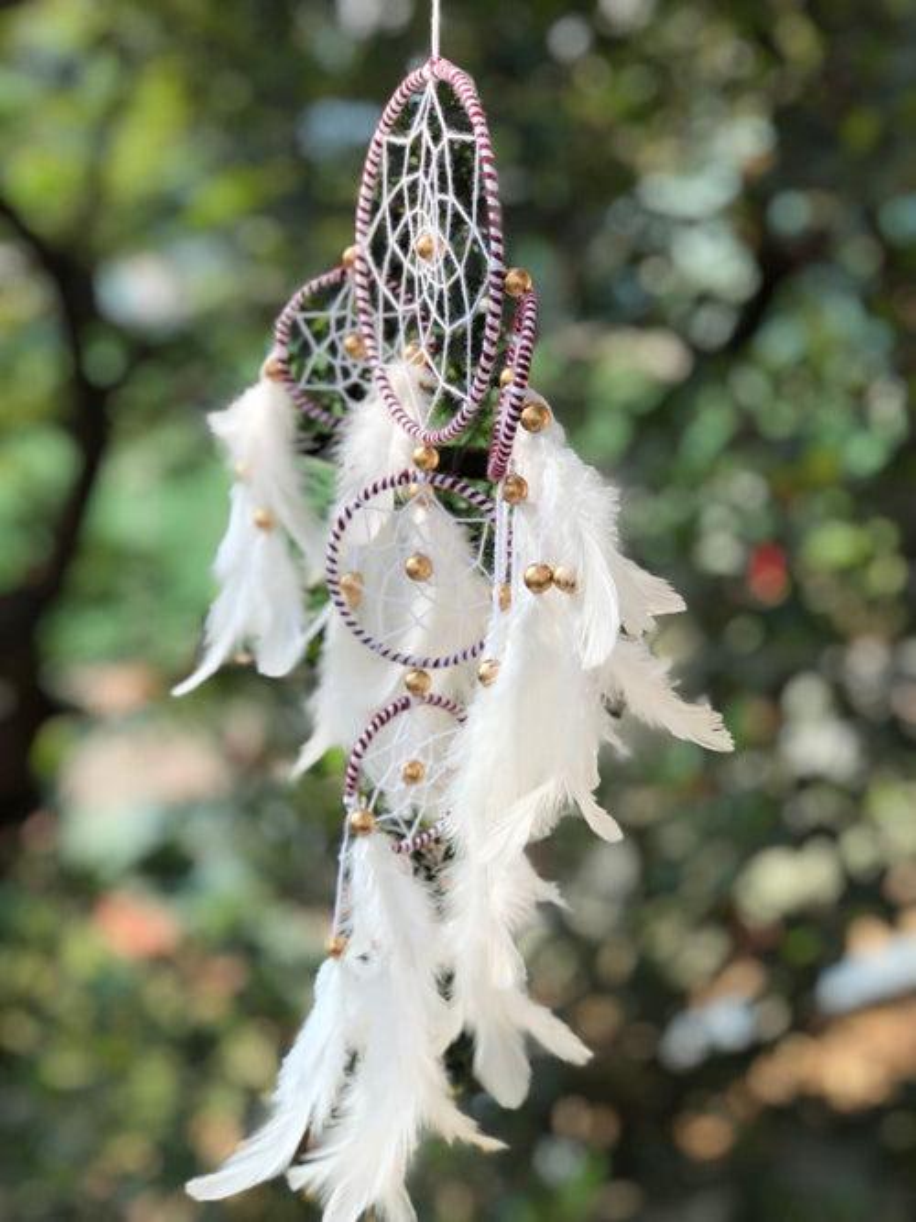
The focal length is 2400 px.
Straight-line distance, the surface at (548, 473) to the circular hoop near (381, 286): 14 centimeters.
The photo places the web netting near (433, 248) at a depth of 95 centimeters.
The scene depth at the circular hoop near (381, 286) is 99 centimeters.
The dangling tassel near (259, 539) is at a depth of 112 centimeters.
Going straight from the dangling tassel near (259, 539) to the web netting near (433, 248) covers 22 centimeters.
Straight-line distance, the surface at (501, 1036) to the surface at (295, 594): 23 centimeters.
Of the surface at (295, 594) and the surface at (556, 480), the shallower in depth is the surface at (556, 480).
